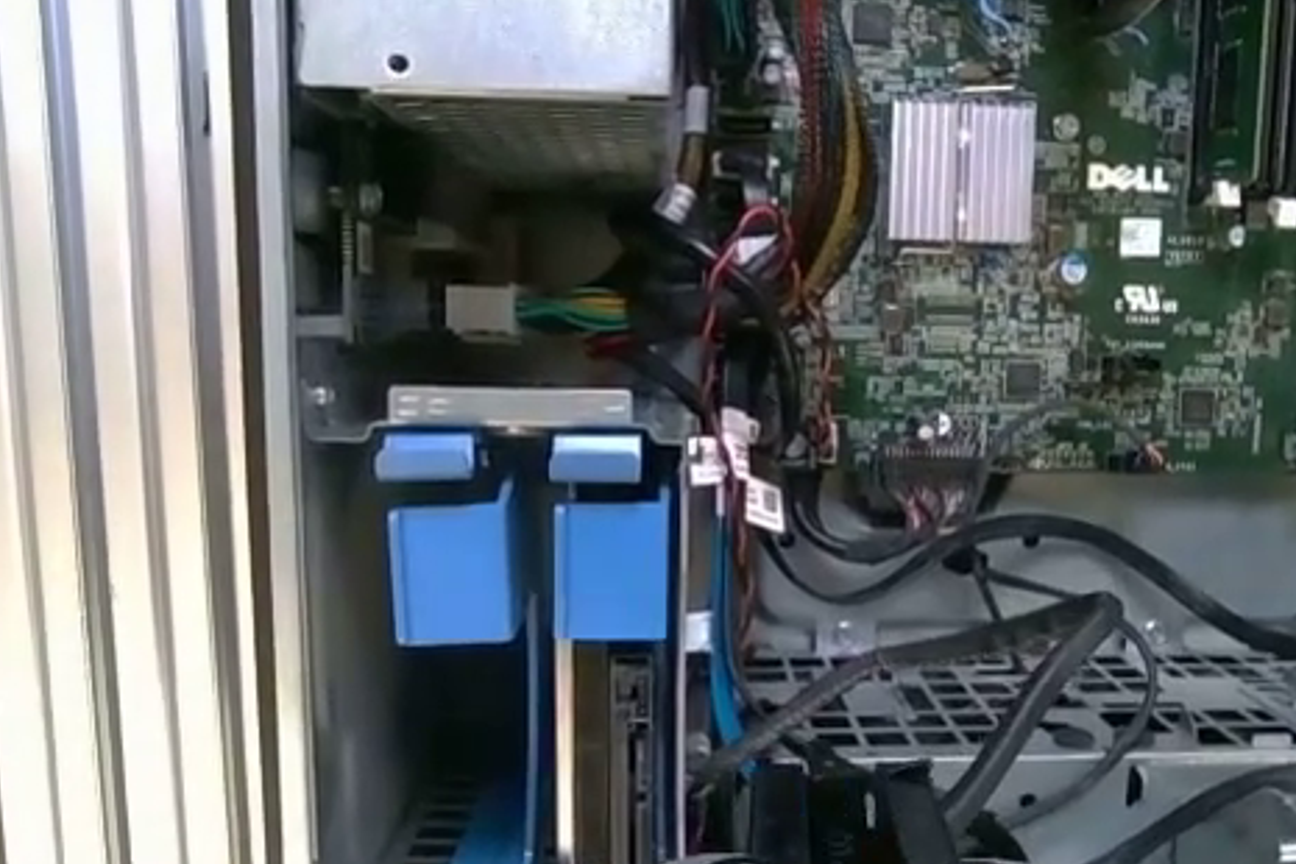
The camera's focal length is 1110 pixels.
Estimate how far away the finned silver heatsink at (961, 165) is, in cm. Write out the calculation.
Physical span ≈ 4.2 cm
Edge pixels: (961, 98), (961, 243)
Span in the image = 243 - 98 = 145 px
Distance from the camera = focal length · physical span / span in the image = 1110 · 4.2 / 145 = 32.2 cm
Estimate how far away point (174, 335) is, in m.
0.34
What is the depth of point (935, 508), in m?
0.34
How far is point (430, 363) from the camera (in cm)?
23.8
